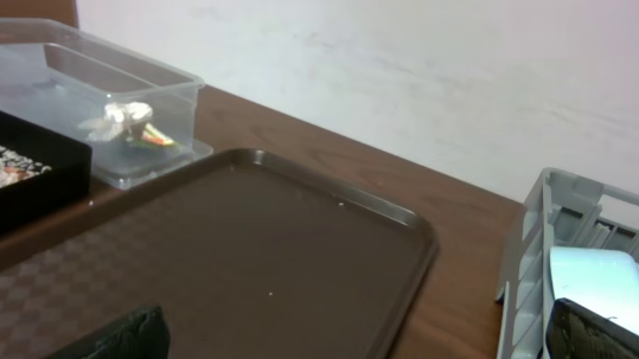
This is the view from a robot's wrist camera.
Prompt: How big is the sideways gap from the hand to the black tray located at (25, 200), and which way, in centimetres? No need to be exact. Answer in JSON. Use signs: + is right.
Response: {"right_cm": -29}

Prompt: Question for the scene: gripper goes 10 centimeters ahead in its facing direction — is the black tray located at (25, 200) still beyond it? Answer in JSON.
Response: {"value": true}

